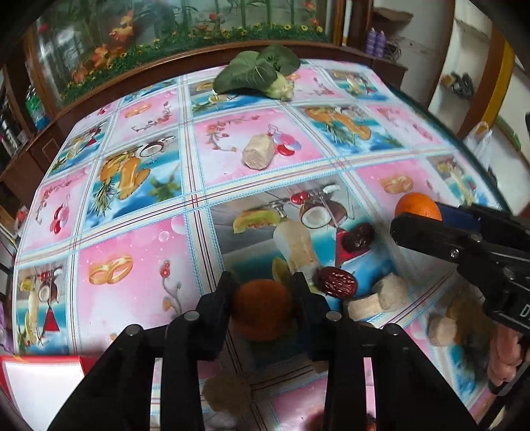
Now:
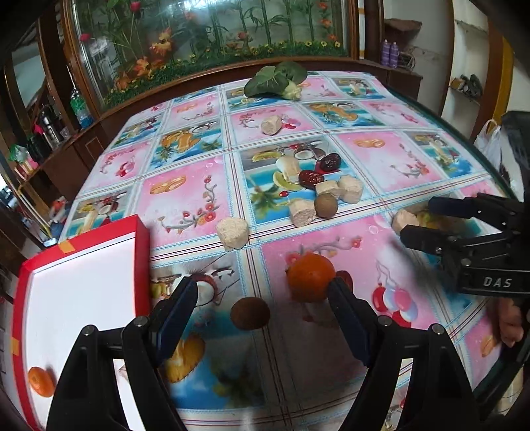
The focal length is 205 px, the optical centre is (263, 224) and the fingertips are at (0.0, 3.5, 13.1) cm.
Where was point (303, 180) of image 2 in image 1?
[326, 284]
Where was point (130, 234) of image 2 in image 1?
[76, 362]
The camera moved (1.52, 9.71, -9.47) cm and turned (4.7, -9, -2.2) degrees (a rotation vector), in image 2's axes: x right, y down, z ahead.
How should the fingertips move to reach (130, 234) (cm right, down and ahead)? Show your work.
In image 1: (76, 362)
Lens distortion: too large to triangulate
Depth ≈ 18.8 cm
Right of the camera ≈ -14.3 cm
Down from the camera ≈ 1.1 cm
Offset = (right, down, depth) - fingertips = (-14.3, 1.1, 18.8) - (0.0, 3.5, 13.1) = (-14.3, -2.4, 5.7) cm
Between the fingers? no
